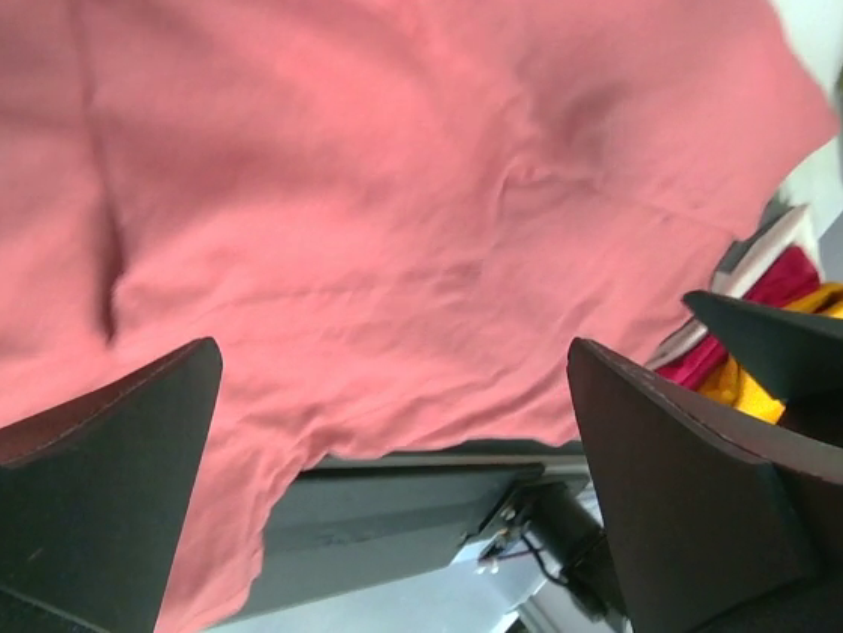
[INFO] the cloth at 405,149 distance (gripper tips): 12.5 centimetres
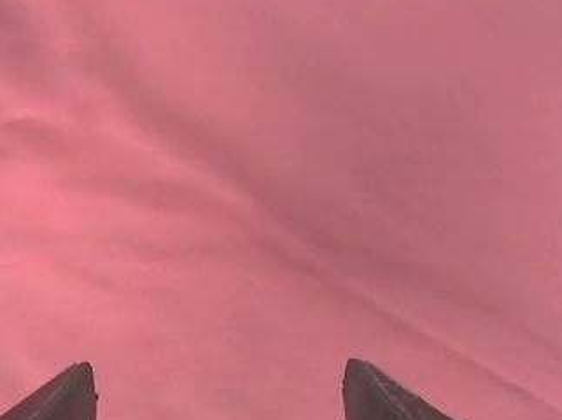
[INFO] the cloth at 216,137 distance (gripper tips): 13.9 centimetres
